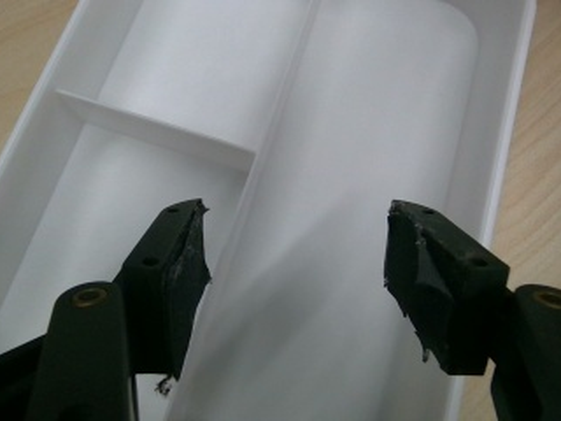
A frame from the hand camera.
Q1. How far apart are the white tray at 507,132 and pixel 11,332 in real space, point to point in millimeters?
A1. About 193 millimetres.

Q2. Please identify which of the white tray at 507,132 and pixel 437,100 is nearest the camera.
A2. The white tray at 507,132.

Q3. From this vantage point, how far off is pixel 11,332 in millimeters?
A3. About 137 millimetres.

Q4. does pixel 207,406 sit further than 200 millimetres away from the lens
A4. Nope.

